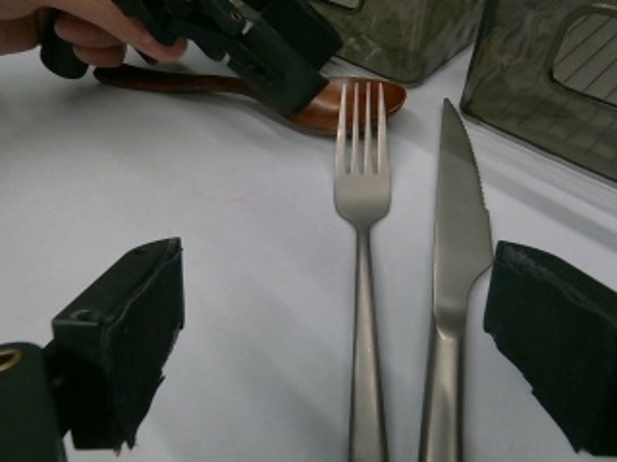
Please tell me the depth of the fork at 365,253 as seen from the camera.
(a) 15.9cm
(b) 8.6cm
a
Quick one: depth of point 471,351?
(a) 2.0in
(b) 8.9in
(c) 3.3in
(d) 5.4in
d
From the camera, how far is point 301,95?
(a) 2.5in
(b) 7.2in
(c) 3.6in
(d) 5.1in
b
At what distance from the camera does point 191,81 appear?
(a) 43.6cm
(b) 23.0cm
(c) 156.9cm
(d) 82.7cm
b
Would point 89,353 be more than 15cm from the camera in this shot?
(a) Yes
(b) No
b
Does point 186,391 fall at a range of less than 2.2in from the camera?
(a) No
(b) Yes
a
